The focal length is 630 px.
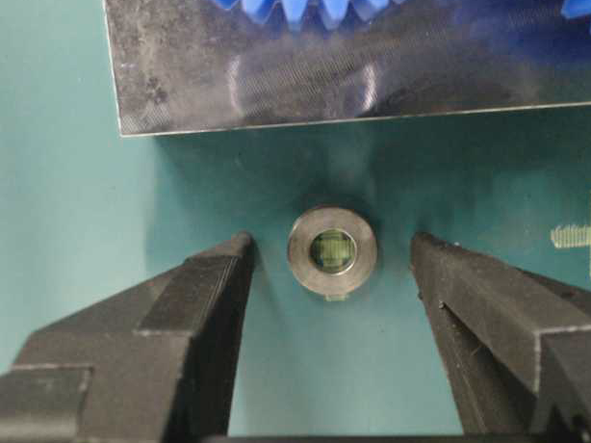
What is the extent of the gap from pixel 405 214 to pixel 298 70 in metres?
0.053

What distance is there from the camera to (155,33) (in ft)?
0.443

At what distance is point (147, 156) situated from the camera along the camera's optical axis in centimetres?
16.7

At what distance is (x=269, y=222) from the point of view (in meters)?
0.171

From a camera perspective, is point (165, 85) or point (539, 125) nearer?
point (165, 85)

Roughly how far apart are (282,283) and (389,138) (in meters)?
0.049

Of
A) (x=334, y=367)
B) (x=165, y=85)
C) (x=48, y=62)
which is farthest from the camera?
(x=334, y=367)

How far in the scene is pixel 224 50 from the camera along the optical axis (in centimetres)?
13.7

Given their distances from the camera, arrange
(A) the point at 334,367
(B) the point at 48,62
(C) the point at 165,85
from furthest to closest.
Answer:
(A) the point at 334,367 > (B) the point at 48,62 > (C) the point at 165,85

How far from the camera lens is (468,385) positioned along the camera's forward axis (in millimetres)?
131

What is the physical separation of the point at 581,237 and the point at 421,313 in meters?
0.048

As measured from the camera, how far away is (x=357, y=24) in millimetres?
136

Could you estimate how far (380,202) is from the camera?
0.170 metres

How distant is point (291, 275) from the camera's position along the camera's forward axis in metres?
0.175

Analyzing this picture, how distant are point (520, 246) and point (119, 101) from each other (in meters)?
0.111

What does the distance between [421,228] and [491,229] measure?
0.019m

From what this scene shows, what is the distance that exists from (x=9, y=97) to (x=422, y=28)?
106mm

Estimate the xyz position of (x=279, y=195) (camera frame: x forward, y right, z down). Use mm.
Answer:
(169, -4, -7)

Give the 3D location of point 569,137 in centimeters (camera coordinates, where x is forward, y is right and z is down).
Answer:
(16.6, 7.2, -2.2)

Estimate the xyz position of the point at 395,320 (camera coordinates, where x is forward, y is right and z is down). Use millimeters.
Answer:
(178, 28, 28)

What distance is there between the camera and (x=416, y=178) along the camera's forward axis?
168mm

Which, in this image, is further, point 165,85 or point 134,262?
point 134,262
